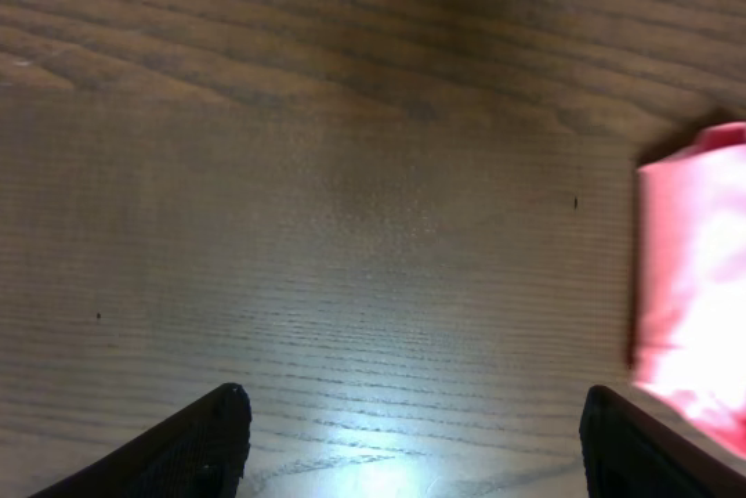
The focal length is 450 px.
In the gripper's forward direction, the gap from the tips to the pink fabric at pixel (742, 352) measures 12.7 cm.
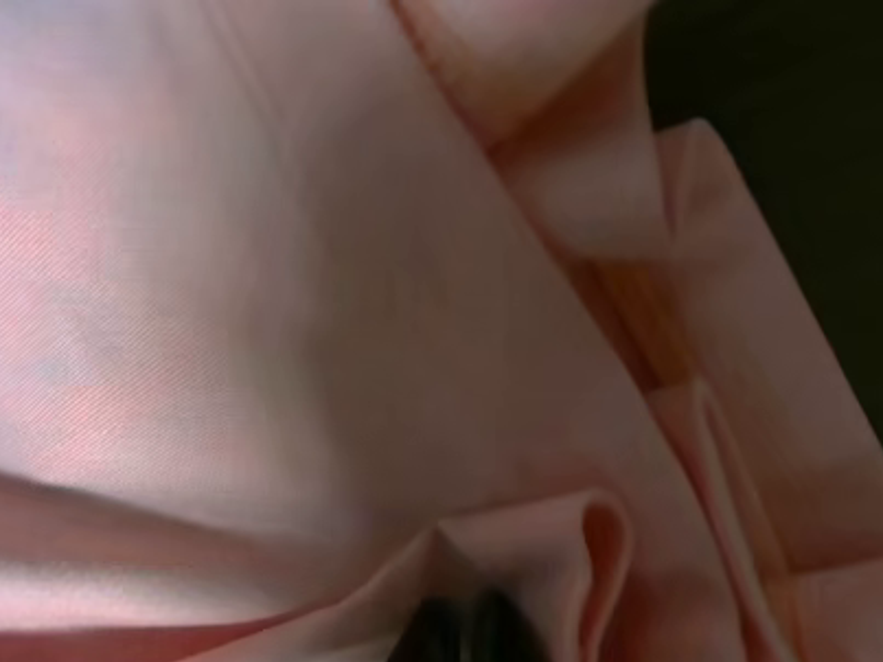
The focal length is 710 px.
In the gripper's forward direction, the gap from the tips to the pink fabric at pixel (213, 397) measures 1.5 cm.
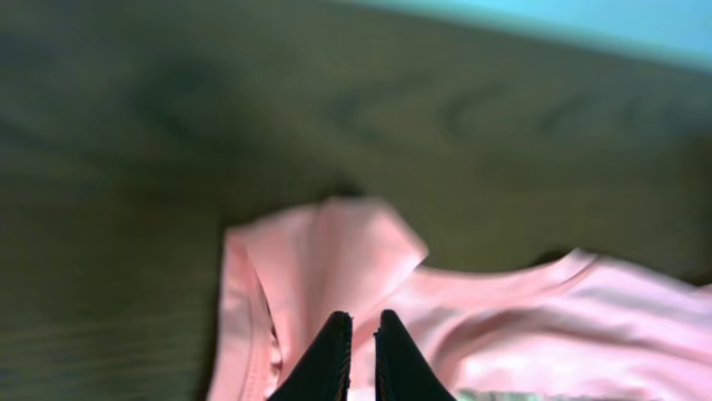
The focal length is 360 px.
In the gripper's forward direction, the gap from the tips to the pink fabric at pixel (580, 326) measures 13.8 cm.
